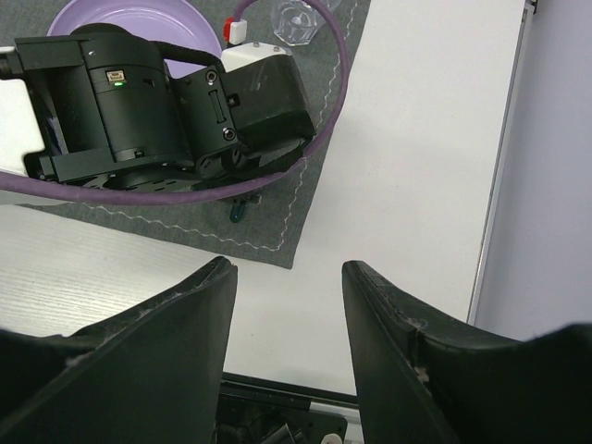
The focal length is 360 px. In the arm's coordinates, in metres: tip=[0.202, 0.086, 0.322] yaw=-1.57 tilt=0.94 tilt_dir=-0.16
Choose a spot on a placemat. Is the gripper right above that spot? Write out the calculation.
Placemat: at (265, 236)
Where the gripper would land: (240, 247)
Error right in the picture ≈ 0.033 m
Error up in the picture ≈ 0.015 m
Picture right, in the arm's axes = (cos(yaw), sin(yaw)) = (cos(-1.57), sin(-1.57)) = (0.001, -1.000)
Picture up, in the arm's axes = (-sin(yaw), cos(yaw)) = (1.000, 0.001)
Move = error right × picture right + error up × picture up = 0.033 × (0.001, -1.000) + 0.015 × (1.000, 0.001) = (0.015, -0.033) m
New position = tip + move = (0.202, 0.086) + (0.015, -0.033) = (0.217, 0.053) m
Length of the move = √(0.015² + (-0.033)²) = 0.036 m
Lined up (within 0.02 m)? 0.036 ≥ 0.02, so no
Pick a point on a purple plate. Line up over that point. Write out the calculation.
Purple plate: at (165, 20)
Where the gripper would land: (240, 247)
Error right in the picture ≈ -0.097 m
Error up in the picture ≈ 0.283 m
Picture right, in the arm's axes = (cos(yaw), sin(yaw)) = (cos(-1.57), sin(-1.57)) = (0.001, -1.000)
Picture up, in the arm's axes = (-sin(yaw), cos(yaw)) = (1.000, 0.001)
Move = error right × picture right + error up × picture up = -0.097 × (0.001, -1.000) + 0.283 × (1.000, 0.001) = (0.283, 0.097) m
New position = tip + move = (0.202, 0.086) + (0.283, 0.097) = (0.485, 0.183) m
Length of the move = √(0.283² + 0.097²) = 0.299 m
Lined up to begin with (within 0.02 m)? 0.299 ≥ 0.02, so no
